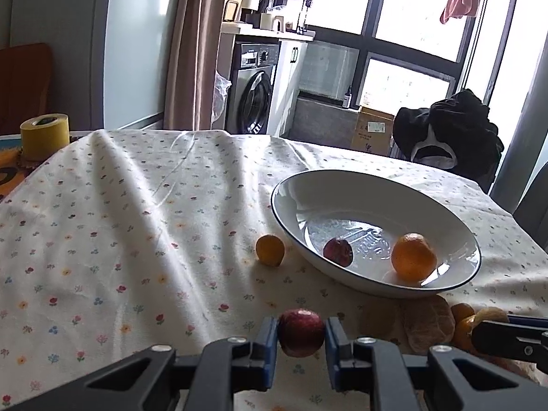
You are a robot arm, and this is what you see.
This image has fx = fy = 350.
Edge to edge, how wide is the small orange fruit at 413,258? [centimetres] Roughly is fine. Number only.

4

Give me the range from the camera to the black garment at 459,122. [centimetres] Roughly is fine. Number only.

116

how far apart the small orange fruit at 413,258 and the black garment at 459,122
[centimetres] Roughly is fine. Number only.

112

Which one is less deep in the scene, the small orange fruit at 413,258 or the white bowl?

small orange fruit

